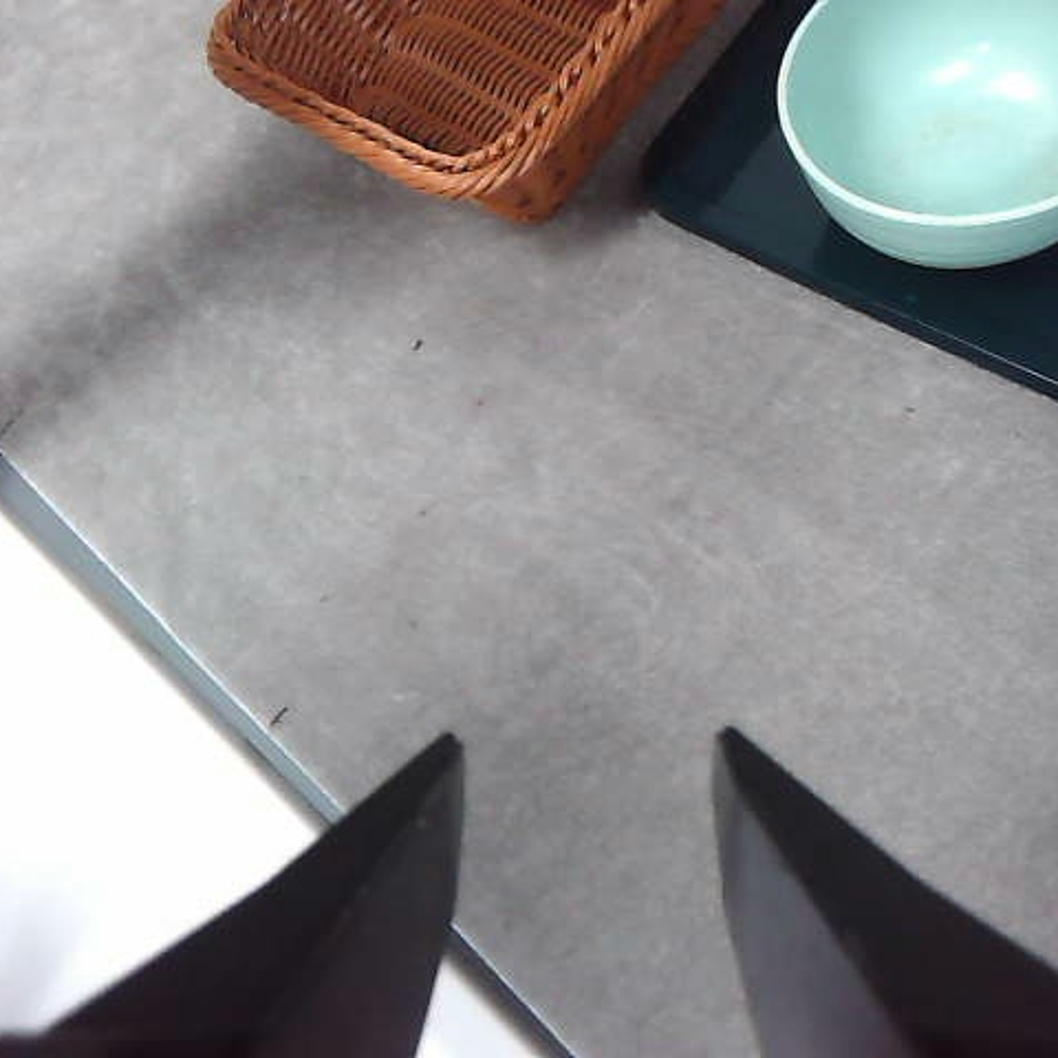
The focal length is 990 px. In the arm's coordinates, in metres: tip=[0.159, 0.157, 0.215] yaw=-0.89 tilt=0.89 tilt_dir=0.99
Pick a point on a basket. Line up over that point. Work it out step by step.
Basket: at (486, 100)
Where the gripper would land: (816, 911)
Error right in the image: about -0.105 m
Error up in the image: about 0.333 m
Image right, in the arm's axes = (cos(yaw), sin(yaw)) = (cos(-0.89), sin(-0.89)) = (0.629, -0.777)
Image up, in the arm's axes = (-sin(yaw), cos(yaw)) = (0.777, 0.629)
Move = error right * image right + error up * image up = -0.105 * (0.629, -0.777) + 0.333 * (0.777, 0.629) = (0.193, 0.291) m
New position = tip + move = (0.159, 0.157) + (0.193, 0.291) = (0.352, 0.448) m
Distance to move = sqrt(0.193^2 + 0.291^2) = 0.349 m
Lined up already (within 0.02 m)? 0.349 >= 0.02, so no
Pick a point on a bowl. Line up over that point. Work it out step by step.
Bowl: at (959, 131)
Where the gripper would land: (816, 911)
Error right in the image: about 0.079 m
Error up in the image: about 0.259 m
Image right, in the arm's axes = (cos(yaw), sin(yaw)) = (cos(-0.89), sin(-0.89)) = (0.629, -0.777)
Image up, in the arm's axes = (-sin(yaw), cos(yaw)) = (0.777, 0.629)
Move = error right * image right + error up * image up = 0.079 * (0.629, -0.777) + 0.259 * (0.777, 0.629) = (0.251, 0.102) m
New position = tip + move = (0.159, 0.157) + (0.251, 0.102) = (0.410, 0.259) m
Distance to move = sqrt(0.251^2 + 0.102^2) = 0.271 m
Lined up already (within 0.02 m)? 0.271 >= 0.02, so no
